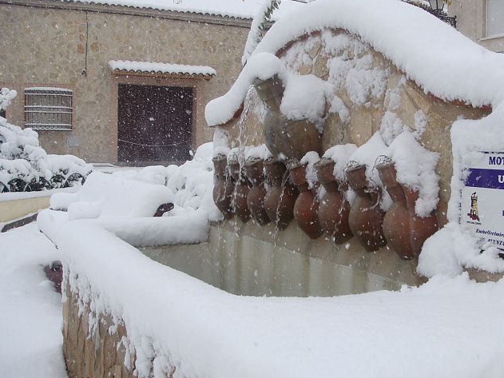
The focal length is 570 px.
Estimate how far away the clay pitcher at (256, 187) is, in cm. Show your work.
Edges: (253, 158), (260, 224)
True size: about 35.9 cm
Size in pixels = sqrt((260 - 253)^2 + (224 - 158)^2) = 66 px
Depth = focal length * true size / size in pixels = 570 * 35.9 / 66 = 310.0 cm
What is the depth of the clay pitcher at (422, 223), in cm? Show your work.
Edges: (404, 185), (415, 257)
True size: about 24.8 cm
Size in pixels = sqrt((415 - 404)^2 + (257 - 185)^2) = 73 px
Depth = focal length * true size / size in pixels = 570 * 24.8 / 73 = 193.6 cm
